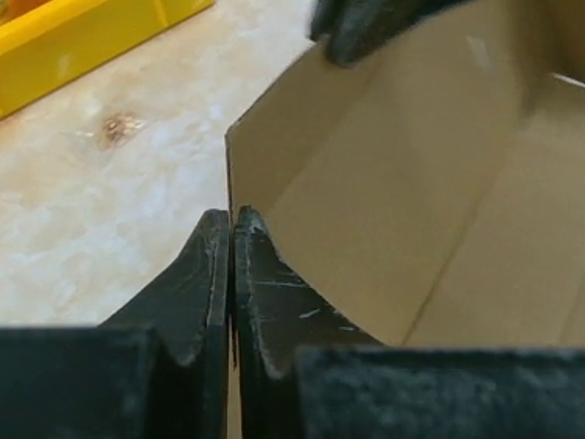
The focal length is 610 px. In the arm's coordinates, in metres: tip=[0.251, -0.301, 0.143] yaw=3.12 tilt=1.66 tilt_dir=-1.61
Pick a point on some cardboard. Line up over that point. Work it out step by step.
Cardboard: pixel (442, 184)
Spot straight below the gripper: (296, 423)
Gap right in the picture: about 0.072 m
Gap up in the picture: about 0.080 m
Picture right, in the arm's axes = (cos(yaw), sin(yaw)) = (cos(3.12), sin(3.12)) = (-1.000, 0.022)
Picture up, in the arm's axes = (-sin(yaw), cos(yaw)) = (-0.022, -1.000)
Move = gap right * picture right + gap up * picture up = 0.072 * (-1.000, 0.022) + 0.080 * (-0.022, -1.000) = (-0.074, -0.078) m
New position = tip + move = (0.251, -0.301) + (-0.074, -0.078) = (0.177, -0.379) m
Length of the move = sqrt((-0.074)^2 + (-0.078)^2) = 0.108 m
Lined up to begin with (within 0.02 m)? 0.108 >= 0.02, so no
